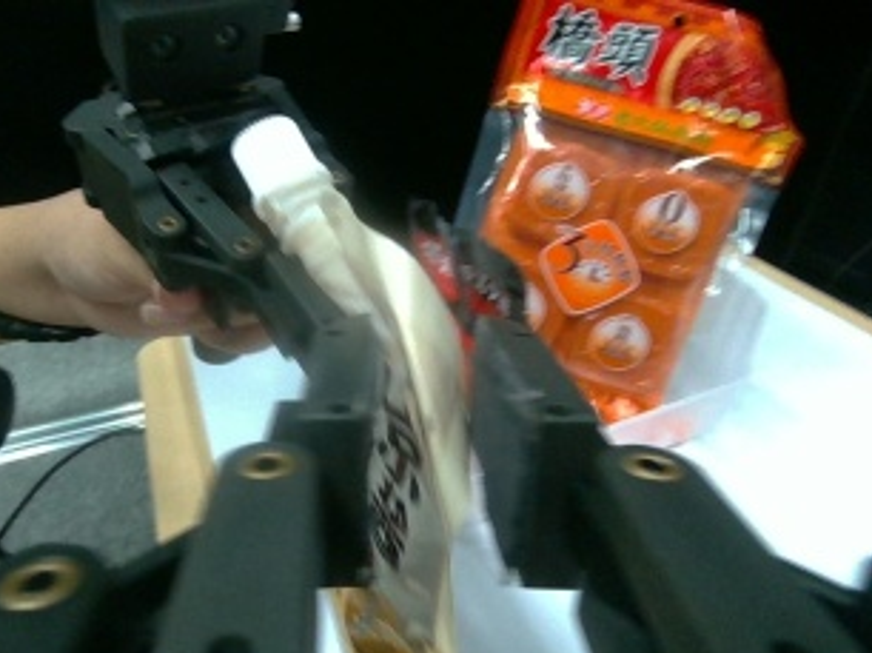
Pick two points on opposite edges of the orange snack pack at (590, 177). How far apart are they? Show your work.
Physical size ~ 16.8 cm
Edge pixels: (485, 127), (729, 244)
Apparent size = sqrt((729 - 485)**2 + (244 - 127)**2) = 271 px
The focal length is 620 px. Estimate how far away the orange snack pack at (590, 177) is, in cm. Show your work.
Distance = focal length * physical size / apparent size = 620 * 16.8 / 271 = 38.4 cm
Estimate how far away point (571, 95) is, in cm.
38.8
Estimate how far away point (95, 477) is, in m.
1.302
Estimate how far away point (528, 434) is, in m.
0.078
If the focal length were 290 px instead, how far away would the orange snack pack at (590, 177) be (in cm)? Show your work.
Distance = focal length * physical size / apparent size = 290 * 16.8 / 271 = 18.0 cm
